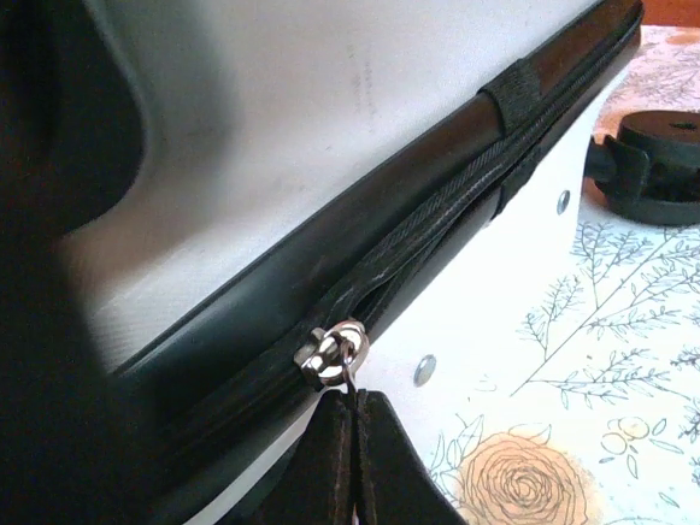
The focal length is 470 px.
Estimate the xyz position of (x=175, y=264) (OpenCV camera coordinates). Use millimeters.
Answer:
(-28, 0, 75)

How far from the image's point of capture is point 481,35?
12.5 cm

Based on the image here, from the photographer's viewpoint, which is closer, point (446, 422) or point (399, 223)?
point (399, 223)

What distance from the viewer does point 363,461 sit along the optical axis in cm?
6.4

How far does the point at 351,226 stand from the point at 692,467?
0.489 feet

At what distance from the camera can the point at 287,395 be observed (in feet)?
0.287

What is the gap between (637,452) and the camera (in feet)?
0.540

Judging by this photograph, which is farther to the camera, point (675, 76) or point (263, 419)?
point (675, 76)

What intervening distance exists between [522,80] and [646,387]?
128 millimetres

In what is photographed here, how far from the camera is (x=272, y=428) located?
8.7cm

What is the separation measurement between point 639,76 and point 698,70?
0.041m

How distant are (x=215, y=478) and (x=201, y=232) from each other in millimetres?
42

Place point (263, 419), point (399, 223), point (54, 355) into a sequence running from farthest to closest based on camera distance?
point (399, 223), point (263, 419), point (54, 355)

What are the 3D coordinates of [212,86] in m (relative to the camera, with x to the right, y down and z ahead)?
(-0.022, -0.028, 0.073)

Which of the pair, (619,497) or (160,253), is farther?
(619,497)

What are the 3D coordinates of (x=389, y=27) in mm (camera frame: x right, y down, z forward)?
(9, -51, 101)

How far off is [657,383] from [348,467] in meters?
0.168

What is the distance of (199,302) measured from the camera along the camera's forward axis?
0.078 meters

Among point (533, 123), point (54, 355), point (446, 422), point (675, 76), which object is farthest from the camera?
point (675, 76)

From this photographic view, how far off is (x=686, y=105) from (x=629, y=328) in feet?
0.768

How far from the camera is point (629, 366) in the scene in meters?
0.190

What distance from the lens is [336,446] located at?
2.72 inches

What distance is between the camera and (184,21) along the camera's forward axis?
0.221 ft
